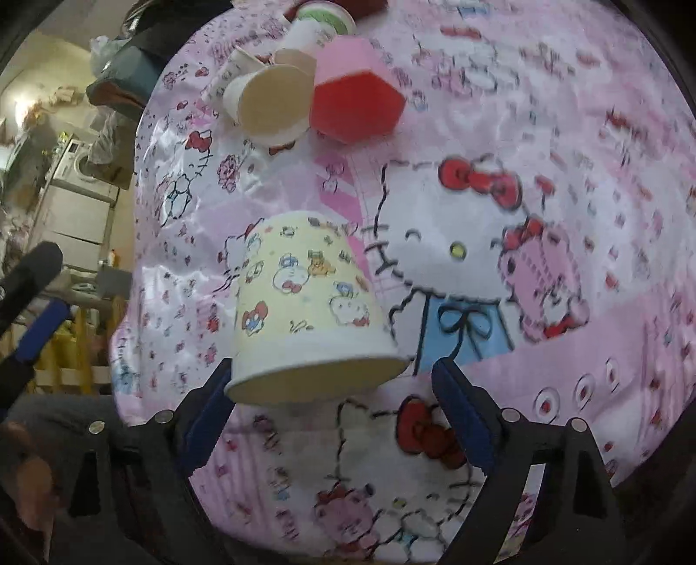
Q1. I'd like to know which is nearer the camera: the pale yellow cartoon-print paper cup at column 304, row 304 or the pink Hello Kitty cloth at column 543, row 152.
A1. The pale yellow cartoon-print paper cup.

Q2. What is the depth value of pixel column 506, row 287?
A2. 114 mm.

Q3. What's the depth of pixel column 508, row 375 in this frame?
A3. 105 mm.

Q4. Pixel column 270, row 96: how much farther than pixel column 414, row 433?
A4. 40 mm.

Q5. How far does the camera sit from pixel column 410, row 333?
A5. 131 mm.

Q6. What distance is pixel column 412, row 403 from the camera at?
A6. 124 mm.

